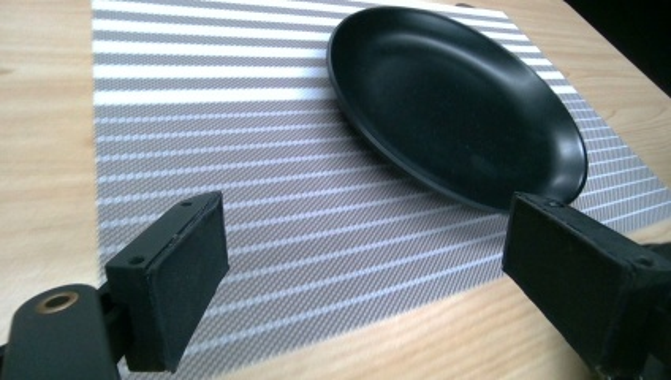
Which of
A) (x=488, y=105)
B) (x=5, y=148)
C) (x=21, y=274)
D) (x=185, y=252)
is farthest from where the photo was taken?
(x=488, y=105)

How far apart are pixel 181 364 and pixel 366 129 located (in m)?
0.149

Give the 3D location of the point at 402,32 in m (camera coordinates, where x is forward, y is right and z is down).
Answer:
(0.296, 0.058, -0.137)

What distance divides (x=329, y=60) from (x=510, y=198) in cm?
15.0

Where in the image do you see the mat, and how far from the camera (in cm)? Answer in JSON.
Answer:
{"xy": [284, 157], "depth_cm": 20.8}

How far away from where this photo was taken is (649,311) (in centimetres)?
6.3

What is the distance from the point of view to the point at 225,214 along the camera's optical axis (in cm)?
17.6

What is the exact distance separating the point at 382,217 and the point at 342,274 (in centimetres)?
4.6

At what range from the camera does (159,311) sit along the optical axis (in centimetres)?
6.5

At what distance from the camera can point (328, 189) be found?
205 millimetres

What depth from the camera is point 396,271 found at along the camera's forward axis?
18.8 cm

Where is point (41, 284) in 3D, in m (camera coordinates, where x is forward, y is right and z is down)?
(0.137, -0.118, 0.038)

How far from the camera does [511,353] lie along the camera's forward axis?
182mm

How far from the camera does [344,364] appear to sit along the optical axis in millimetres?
155

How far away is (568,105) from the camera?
357mm

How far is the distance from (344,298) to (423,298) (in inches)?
1.77

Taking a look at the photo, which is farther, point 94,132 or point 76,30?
point 76,30

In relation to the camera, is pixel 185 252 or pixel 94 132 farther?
pixel 94 132
